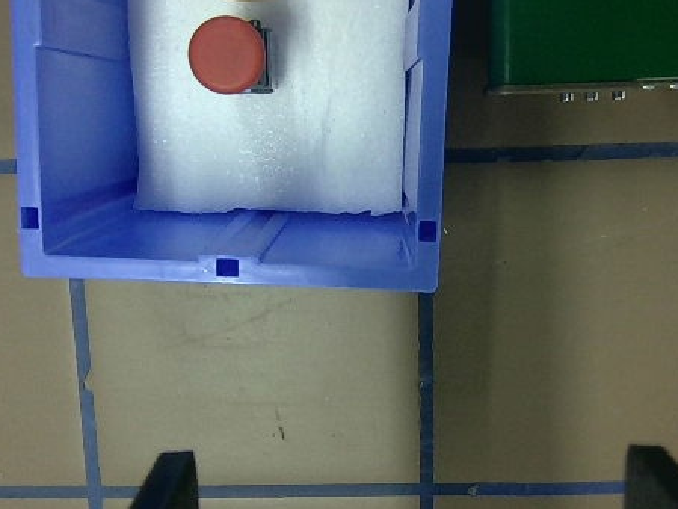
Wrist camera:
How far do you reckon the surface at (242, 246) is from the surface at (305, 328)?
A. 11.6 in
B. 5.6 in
B.
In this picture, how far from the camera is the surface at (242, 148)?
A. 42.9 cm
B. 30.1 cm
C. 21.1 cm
A.
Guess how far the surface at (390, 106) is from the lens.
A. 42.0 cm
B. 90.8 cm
A.
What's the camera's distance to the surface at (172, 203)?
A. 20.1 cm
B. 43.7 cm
B.
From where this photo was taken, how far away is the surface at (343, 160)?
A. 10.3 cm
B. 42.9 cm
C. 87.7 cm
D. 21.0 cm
B.
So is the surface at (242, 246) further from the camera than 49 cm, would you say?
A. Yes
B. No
B.
